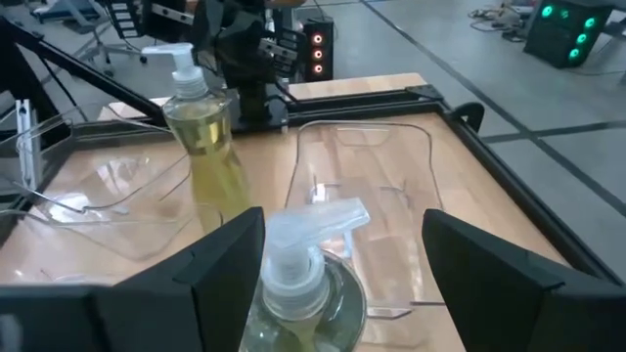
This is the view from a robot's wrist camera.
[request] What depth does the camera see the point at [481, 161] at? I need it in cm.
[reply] roughly 48.3 centimetres
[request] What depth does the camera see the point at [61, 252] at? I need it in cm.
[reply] roughly 39.6 centimetres
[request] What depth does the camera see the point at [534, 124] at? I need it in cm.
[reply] roughly 207.9 centimetres
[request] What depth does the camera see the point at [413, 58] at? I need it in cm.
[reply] roughly 293.2 centimetres
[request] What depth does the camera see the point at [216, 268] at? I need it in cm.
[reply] roughly 6.9 centimetres
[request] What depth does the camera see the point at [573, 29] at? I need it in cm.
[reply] roughly 259.3 centimetres
